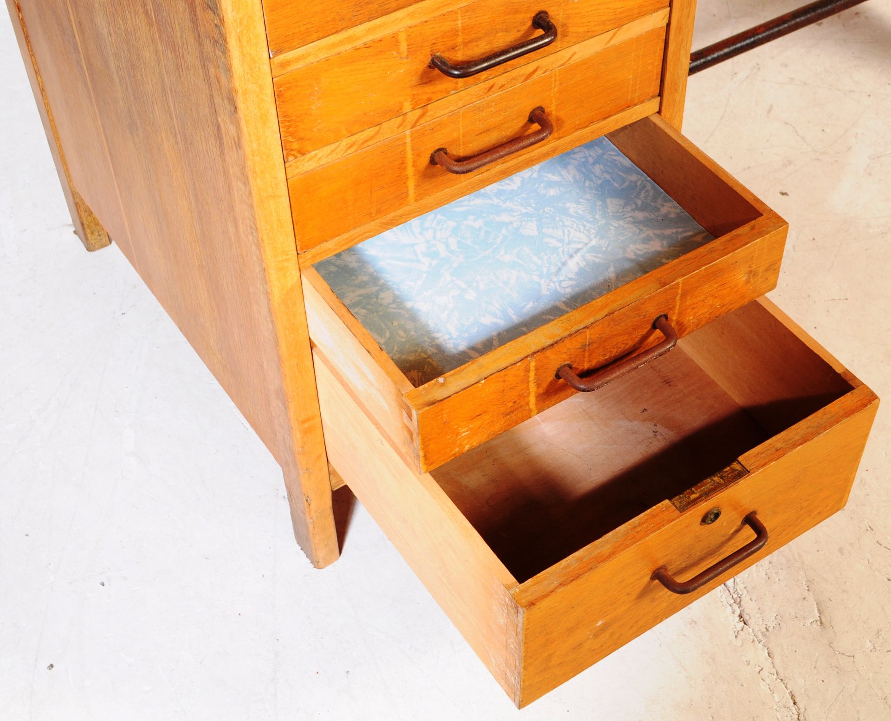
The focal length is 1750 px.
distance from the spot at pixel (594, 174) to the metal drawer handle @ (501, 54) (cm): 30
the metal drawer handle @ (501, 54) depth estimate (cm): 147
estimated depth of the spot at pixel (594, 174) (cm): 175
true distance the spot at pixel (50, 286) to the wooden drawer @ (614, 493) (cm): 78
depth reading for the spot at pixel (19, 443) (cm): 195
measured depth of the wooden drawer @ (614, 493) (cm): 175
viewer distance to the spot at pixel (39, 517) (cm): 188
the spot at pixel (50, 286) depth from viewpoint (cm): 212
